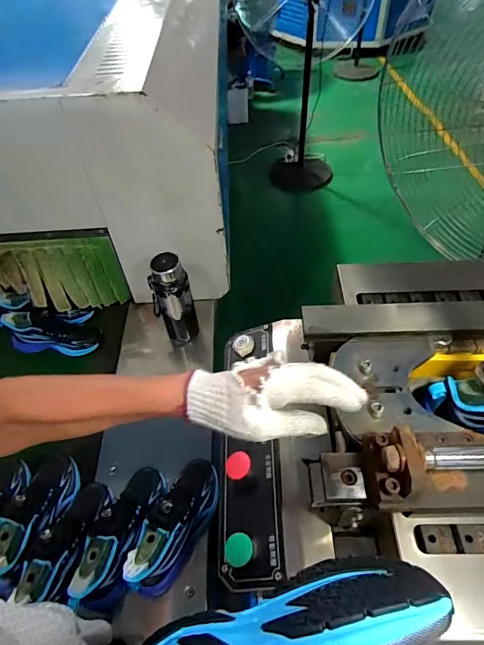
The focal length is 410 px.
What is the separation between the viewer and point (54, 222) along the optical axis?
96.4 cm

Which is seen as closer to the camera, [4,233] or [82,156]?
[82,156]

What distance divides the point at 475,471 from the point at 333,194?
242.5cm

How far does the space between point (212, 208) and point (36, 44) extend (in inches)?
48.30

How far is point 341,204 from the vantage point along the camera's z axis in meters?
2.65

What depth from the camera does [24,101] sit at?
0.76m

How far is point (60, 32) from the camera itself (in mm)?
1533

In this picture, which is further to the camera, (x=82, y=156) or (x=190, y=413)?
(x=82, y=156)

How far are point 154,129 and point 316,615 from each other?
2.656ft

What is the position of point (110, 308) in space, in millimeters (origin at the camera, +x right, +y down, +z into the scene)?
(-364, -40, 1144)

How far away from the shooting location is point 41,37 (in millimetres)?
1546

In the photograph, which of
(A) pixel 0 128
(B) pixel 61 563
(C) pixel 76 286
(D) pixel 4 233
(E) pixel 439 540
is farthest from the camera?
(C) pixel 76 286

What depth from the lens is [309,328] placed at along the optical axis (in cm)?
61.3

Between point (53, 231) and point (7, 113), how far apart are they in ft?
0.88

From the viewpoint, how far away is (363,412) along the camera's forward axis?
544 millimetres

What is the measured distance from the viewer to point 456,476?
17.84 inches

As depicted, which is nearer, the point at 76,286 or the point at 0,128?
the point at 0,128

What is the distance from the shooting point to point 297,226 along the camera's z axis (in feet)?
9.32

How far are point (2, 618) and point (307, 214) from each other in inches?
104.08

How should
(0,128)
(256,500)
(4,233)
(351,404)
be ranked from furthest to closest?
(4,233) > (0,128) > (256,500) > (351,404)

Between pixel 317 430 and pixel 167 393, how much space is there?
15.9cm

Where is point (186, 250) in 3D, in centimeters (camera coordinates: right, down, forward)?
(-13.8, -18.0, 103.1)

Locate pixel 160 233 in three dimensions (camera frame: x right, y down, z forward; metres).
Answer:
(-0.197, -0.216, 0.999)
